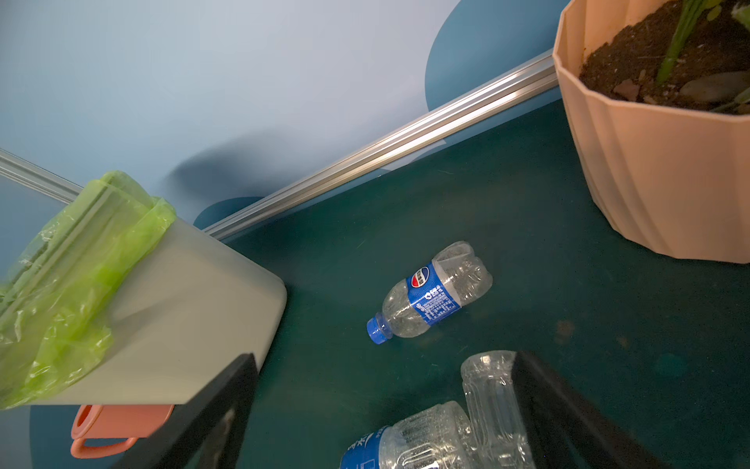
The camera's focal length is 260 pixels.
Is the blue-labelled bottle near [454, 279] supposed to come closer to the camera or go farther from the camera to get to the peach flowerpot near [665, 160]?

closer

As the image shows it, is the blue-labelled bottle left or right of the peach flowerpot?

left

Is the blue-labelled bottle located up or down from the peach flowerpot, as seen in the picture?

down

